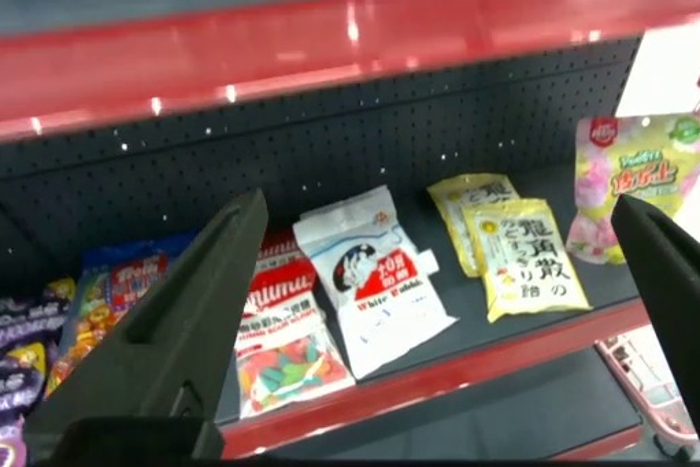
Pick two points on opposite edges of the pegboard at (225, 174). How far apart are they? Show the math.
Physical span ≈ 87.3 cm
Opposite edges: (4, 213), (616, 107)
Span in pixels = √((616 - 4)² + (213 - 107)²) = 621 px
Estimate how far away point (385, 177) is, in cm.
69.1
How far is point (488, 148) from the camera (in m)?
0.717
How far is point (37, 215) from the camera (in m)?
0.559
